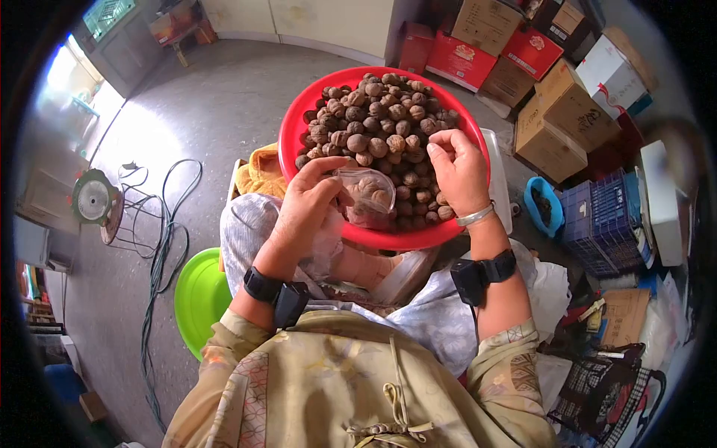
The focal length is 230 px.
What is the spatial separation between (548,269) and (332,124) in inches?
31.01

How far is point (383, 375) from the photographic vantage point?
247 mm

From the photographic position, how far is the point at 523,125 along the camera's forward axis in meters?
1.002

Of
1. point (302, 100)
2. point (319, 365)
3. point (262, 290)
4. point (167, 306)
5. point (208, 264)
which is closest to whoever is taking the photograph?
point (319, 365)

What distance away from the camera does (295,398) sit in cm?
17.1

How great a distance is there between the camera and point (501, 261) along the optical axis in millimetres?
268

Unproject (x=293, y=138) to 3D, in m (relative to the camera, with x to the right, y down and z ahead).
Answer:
(-0.155, -0.197, 0.460)

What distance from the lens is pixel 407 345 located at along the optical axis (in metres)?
0.320

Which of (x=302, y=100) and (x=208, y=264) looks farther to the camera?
(x=208, y=264)

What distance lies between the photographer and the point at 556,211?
3.165ft

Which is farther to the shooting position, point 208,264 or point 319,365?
point 208,264

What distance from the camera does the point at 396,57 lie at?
1.076 meters

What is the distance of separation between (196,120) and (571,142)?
2.213m

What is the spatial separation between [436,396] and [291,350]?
0.178 meters

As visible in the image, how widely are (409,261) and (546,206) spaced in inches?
41.93

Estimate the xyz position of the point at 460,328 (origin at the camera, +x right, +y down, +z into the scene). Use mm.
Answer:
(168, 176, 350)

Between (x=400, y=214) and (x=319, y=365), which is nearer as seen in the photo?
(x=319, y=365)

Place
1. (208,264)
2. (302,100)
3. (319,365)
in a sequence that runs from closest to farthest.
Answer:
(319,365) → (302,100) → (208,264)

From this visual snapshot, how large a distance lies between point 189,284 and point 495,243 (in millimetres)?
985

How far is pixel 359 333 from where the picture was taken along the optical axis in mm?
328

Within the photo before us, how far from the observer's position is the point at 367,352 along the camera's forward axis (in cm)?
27.3

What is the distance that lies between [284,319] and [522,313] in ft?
1.105

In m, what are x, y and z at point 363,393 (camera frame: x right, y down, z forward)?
(-0.001, 0.194, 0.220)
